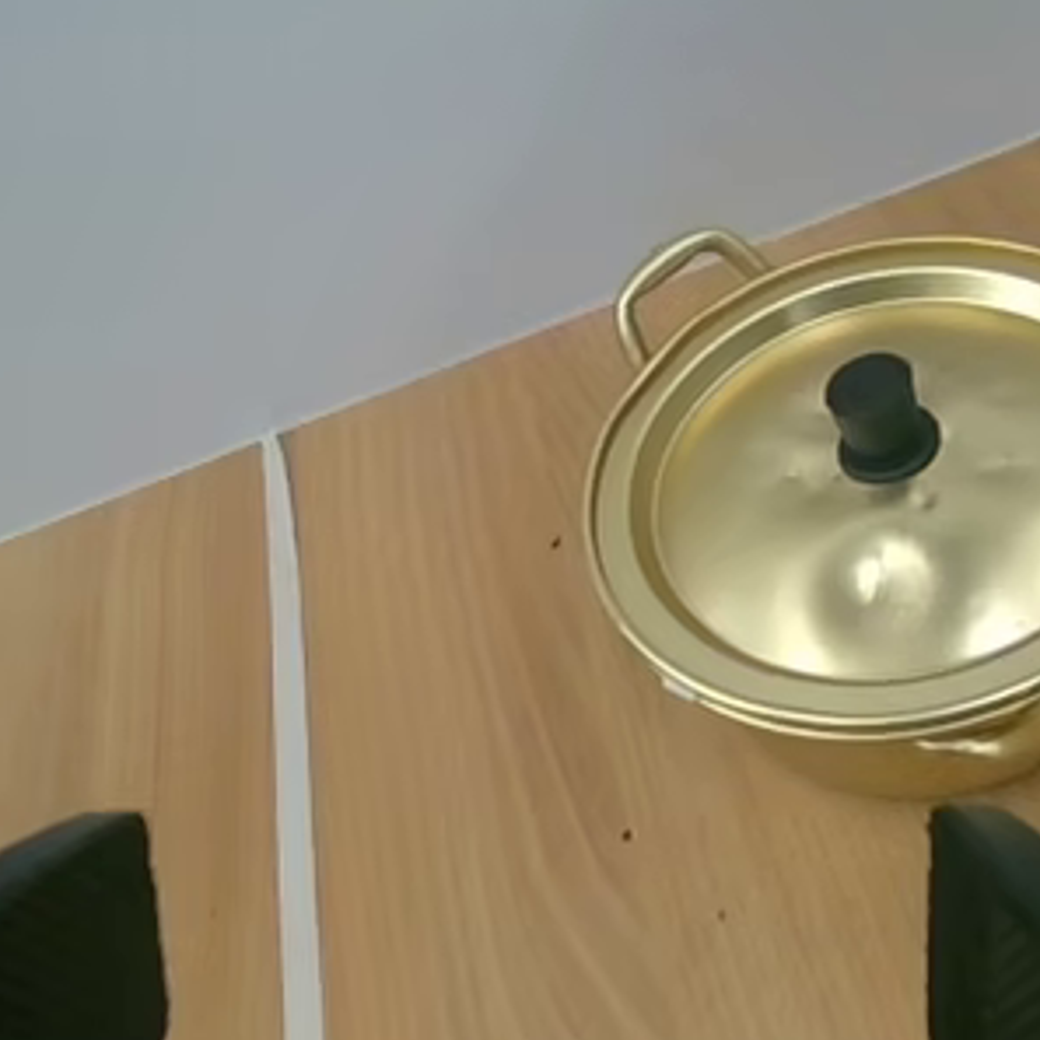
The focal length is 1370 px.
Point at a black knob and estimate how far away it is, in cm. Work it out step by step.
Pixel: (891, 435)
Opposite edges: (866, 354), (897, 476)
Size in the image = √((897 - 866)² + (476 - 354)²) = 126 px
Real size ≈ 3.3 cm
Distance from the camera = focal length · real size / size in the image = 1370 · 3.3 / 126 = 35.9 cm
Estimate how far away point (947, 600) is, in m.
0.335
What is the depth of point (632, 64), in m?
0.486
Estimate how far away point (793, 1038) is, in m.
0.350
